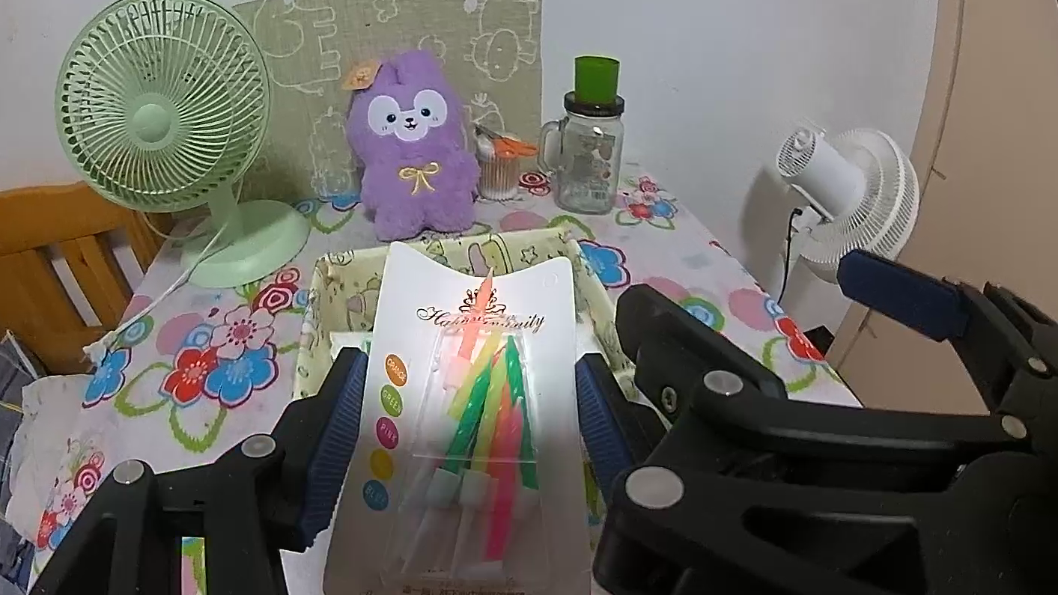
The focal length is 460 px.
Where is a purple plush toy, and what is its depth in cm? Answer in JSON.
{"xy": [406, 123], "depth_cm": 50.7}
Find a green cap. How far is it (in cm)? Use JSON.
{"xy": [597, 72], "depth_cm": 48.1}
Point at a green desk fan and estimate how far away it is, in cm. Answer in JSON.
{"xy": [161, 89], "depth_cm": 30.9}
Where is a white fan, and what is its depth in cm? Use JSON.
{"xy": [859, 184], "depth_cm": 56.3}
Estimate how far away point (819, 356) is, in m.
0.338
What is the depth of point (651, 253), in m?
0.490
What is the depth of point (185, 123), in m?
0.333
